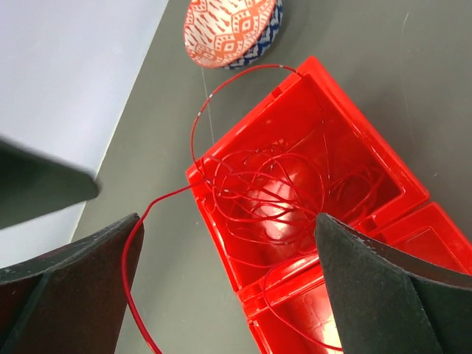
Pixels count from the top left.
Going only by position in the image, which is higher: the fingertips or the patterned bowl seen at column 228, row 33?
the patterned bowl seen at column 228, row 33
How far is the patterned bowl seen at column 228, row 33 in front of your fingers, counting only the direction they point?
~26.5 centimetres
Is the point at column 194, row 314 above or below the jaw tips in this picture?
below
